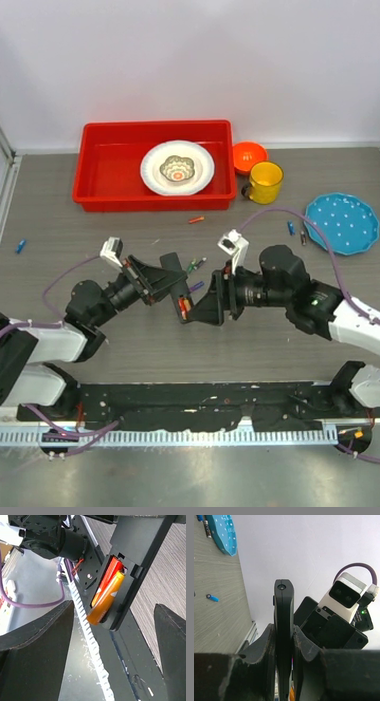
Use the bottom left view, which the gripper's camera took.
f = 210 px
* **fingertips to the red battery @ column 109, row 575 along approach axis (centimeters):** 1.7
* **measured depth of the orange battery @ column 105, row 598 (centimeters):** 14.4
* **side shift to align with the orange battery @ column 105, row 598 (centimeters; use signs: + is right):** -0.5
